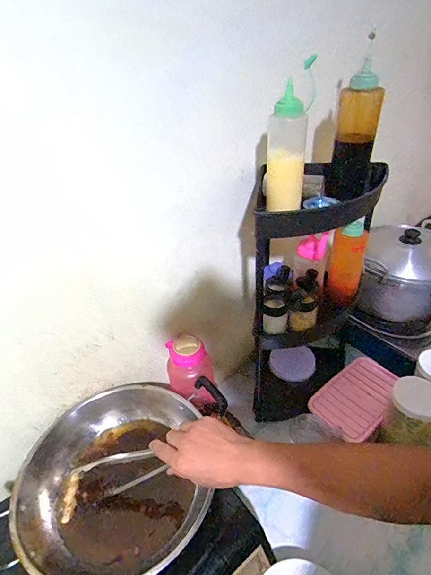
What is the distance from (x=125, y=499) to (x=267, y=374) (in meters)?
0.398

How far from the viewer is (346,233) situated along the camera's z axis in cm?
69.5

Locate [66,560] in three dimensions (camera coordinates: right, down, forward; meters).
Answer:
(-0.216, 0.397, 0.500)

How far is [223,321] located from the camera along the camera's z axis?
0.836 meters

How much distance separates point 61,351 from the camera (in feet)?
1.981

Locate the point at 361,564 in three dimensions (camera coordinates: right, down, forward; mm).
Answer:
(267, 506, 627)

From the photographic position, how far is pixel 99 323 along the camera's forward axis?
0.632 metres

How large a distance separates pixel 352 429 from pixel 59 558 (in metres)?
0.595

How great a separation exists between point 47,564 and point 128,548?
11.3 cm

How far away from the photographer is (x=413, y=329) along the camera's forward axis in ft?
3.035

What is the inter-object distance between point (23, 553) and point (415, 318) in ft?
3.166

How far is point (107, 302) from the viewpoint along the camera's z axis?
24.99 inches

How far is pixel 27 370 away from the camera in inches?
22.72

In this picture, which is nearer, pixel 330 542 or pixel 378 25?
pixel 378 25

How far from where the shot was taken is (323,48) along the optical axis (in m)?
0.708

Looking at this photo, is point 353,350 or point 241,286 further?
point 353,350

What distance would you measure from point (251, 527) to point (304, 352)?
377 mm

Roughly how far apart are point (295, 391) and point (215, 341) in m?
0.225

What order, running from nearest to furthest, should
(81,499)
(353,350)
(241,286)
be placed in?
1. (81,499)
2. (241,286)
3. (353,350)

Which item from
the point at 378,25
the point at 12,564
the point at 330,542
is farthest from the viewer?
the point at 330,542

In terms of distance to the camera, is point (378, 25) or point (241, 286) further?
point (241, 286)

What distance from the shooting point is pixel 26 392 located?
1.969ft

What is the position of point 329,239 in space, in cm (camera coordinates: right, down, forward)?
(23.6, -9.8, 71.2)
